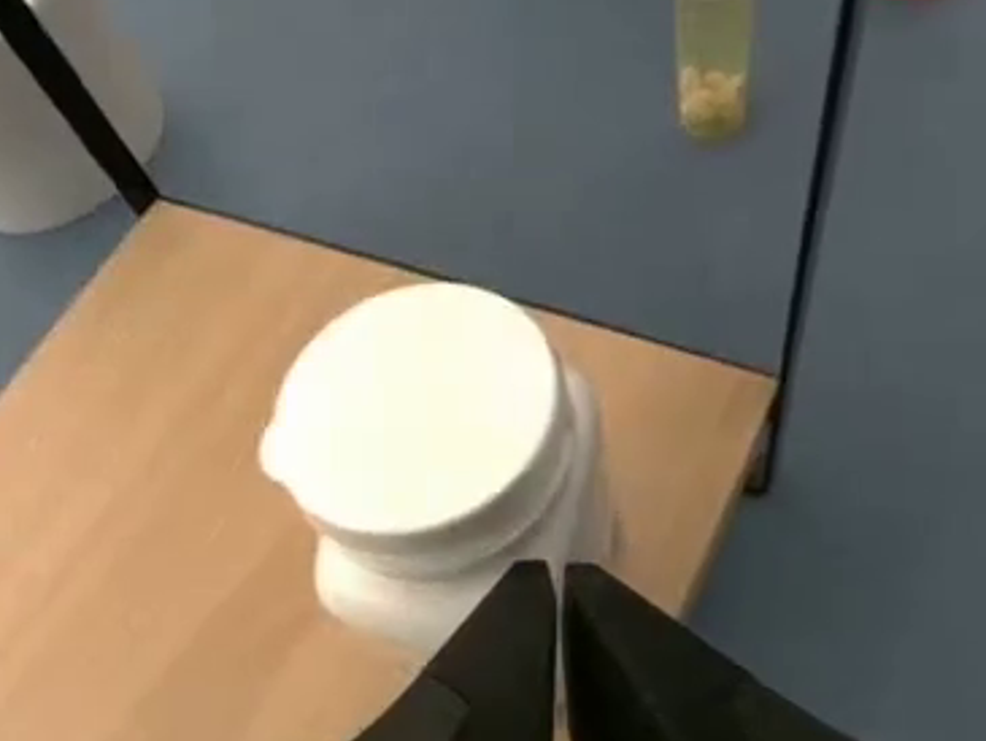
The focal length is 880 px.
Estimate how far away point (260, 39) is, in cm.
38.0
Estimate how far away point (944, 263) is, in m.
0.26
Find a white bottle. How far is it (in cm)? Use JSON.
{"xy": [430, 447], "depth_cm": 11.1}
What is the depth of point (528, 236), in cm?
29.4
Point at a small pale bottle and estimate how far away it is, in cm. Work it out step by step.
Pixel: (706, 31)
Opposite edges: (676, 45), (752, 45)
Span in pixels = 752 − 676 = 76 px
Actual span ≈ 2.3 cm
Distance from the camera = focal length × actual span / span in pixels = 880 × 2.3 / 76 = 26.6 cm
